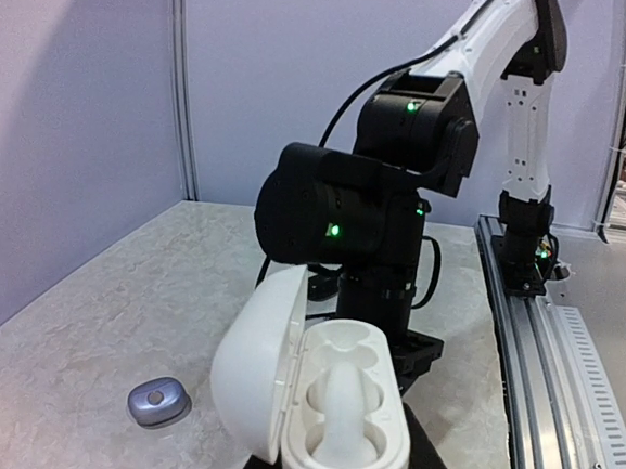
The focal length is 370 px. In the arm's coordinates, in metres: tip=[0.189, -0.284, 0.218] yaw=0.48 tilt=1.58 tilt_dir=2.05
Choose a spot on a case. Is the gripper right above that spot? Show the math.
Case: pixel (272, 365)
Where the gripper would land: (344, 420)
Error right in the picture ≈ -0.012 m
Error up in the picture ≈ -0.019 m (as if seen from straight overhead; perspective puts the point's pixel above the landing spot)
Picture right, in the arm's axes = (cos(yaw), sin(yaw)) = (cos(0.48), sin(0.48)) = (0.887, 0.462)
Picture up, in the arm's axes = (-sin(yaw), cos(yaw)) = (-0.462, 0.887)
Move = error right · picture right + error up · picture up = -0.012 · (0.887, 0.462) + (-0.019) · (-0.462, 0.887) = (-0.002, -0.022) m
New position = tip + move = (0.189, -0.284) + (-0.002, -0.022) = (0.187, -0.306) m
Length of the move = √((-0.002)² + (-0.022)²) = 0.022 m
Lined up (within 0.02 m)? 0.022 ≥ 0.02, so no
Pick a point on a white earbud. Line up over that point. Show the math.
White earbud: pixel (344, 448)
Where the gripper would land: (344, 420)
Error right in the picture ≈ 0.000 m
Error up in the picture ≈ -0.028 m
Picture right, in the arm's axes = (cos(yaw), sin(yaw)) = (cos(0.48), sin(0.48)) = (0.887, 0.462)
Picture up, in the arm's axes = (-sin(yaw), cos(yaw)) = (-0.462, 0.887)
Move = error right · picture right + error up · picture up = 0.000 · (0.887, 0.462) + (-0.028) · (-0.462, 0.887) = (0.013, -0.025) m
New position = tip + move = (0.189, -0.284) + (0.013, -0.025) = (0.202, -0.309) m
Length of the move = √(0.013² + (-0.025)²) = 0.028 m
Lined up before moving (within 0.02 m)? 0.028 ≥ 0.02, so no
